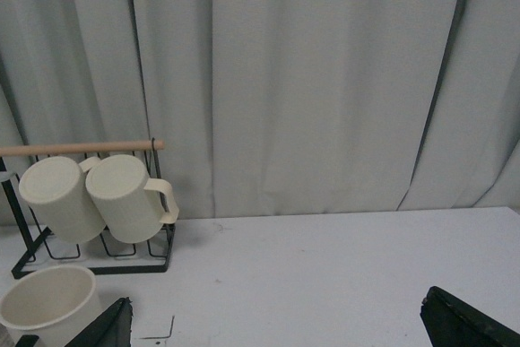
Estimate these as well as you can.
Input: How far are the pincers' tips from the white mug located at (52, 304)? Use centimetres.
Output: 37.9 centimeters
Input: Find the depth of the cup located at (124, 193). Use centimetres.
Output: 41.7 centimeters
Input: State whether the cup located at (124, 193) appears left or right of the gripper.
Output: left
